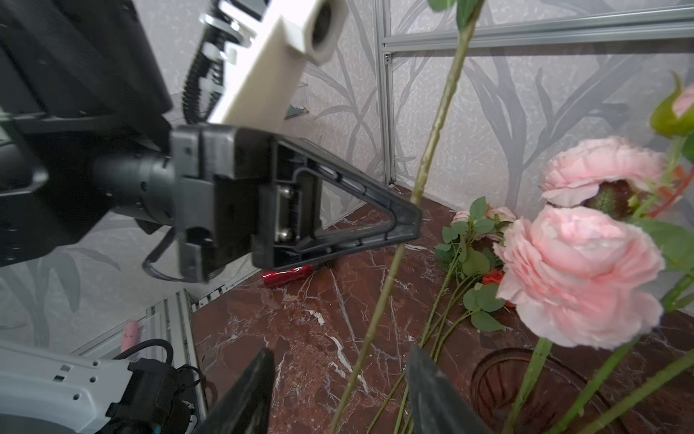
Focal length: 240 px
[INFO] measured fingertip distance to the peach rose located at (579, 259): 13.1 centimeters
